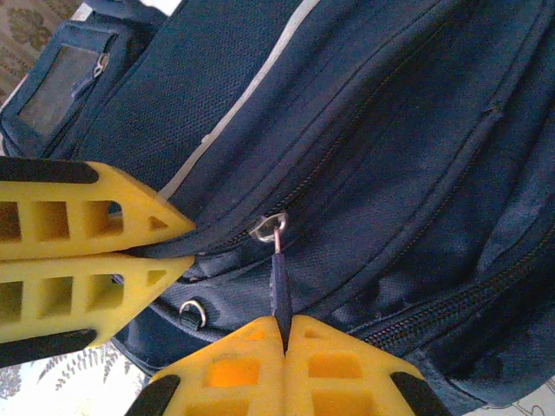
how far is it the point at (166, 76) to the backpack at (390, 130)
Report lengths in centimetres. Around 10.8 centimetres
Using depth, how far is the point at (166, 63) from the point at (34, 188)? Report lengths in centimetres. Around 10.3 centimetres
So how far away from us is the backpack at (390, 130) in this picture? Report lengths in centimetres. Around 12.5 centimetres
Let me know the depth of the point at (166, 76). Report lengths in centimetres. Around 16.1 centimetres
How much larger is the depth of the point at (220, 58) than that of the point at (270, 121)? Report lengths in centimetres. Around 2.1 centimetres
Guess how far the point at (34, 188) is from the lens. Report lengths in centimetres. Around 8.6 centimetres
